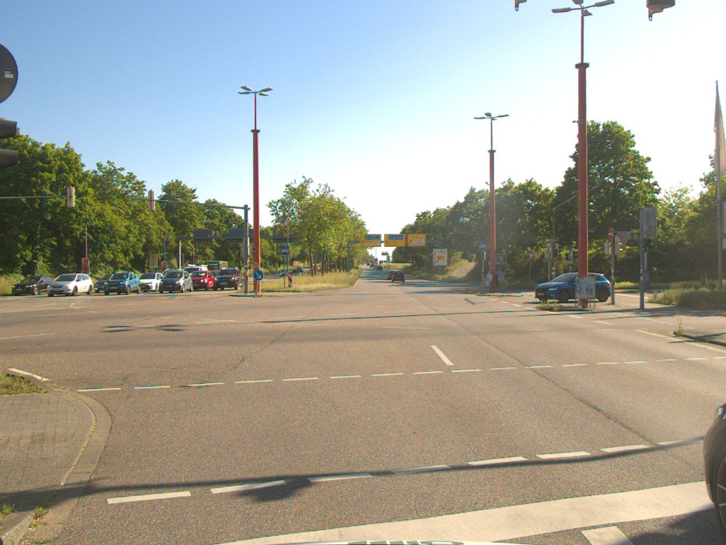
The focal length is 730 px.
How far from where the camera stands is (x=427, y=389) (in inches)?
389

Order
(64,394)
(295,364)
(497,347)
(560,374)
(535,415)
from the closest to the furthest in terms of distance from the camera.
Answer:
(535,415)
(64,394)
(560,374)
(295,364)
(497,347)

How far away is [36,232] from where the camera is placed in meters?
67.2

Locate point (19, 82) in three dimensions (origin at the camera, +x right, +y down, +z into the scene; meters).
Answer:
(-3.19, -1.68, 6.81)

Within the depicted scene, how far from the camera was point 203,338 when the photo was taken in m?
16.7

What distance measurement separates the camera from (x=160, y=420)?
7695mm

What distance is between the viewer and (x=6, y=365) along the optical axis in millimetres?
12078

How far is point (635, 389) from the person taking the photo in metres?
9.88

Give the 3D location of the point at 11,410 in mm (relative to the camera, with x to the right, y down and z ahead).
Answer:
(-3991, 1489, 8349)

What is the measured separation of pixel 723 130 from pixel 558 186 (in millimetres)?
37008

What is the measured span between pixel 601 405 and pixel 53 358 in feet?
30.5

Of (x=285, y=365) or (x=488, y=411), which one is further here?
(x=285, y=365)

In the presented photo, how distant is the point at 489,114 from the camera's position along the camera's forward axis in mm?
54034

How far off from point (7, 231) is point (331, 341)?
60.1 m

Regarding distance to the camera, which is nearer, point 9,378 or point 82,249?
point 9,378

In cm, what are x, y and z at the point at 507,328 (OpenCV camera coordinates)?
(389, 144, 1971)

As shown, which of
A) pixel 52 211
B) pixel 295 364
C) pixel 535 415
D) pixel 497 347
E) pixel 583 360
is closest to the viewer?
pixel 535 415

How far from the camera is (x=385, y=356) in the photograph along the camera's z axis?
1342 centimetres

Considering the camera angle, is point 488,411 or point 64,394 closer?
point 488,411

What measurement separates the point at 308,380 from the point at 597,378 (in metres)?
4.33

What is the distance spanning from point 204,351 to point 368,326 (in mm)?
6978

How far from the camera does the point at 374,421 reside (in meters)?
7.68

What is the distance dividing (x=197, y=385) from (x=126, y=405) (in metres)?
1.54
